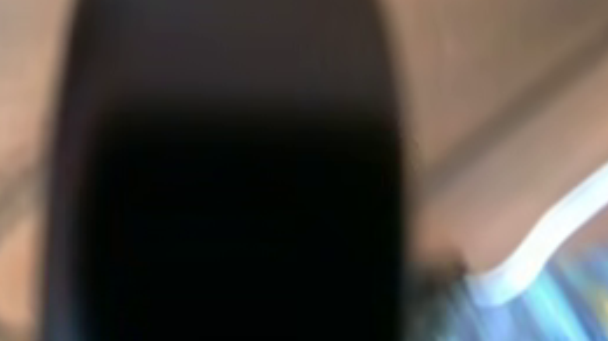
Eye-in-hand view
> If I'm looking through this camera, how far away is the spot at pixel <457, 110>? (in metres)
0.385 m.
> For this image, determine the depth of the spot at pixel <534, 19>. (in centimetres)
Maybe 34.8 cm.
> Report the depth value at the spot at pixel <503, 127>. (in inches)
The spot at pixel <503, 127> sits about 17.0 in away.
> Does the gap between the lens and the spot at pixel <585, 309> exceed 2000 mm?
no
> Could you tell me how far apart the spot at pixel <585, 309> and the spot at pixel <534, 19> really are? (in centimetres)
75.2 cm or so.
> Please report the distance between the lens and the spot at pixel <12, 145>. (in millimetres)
Its depth is about 235 mm.
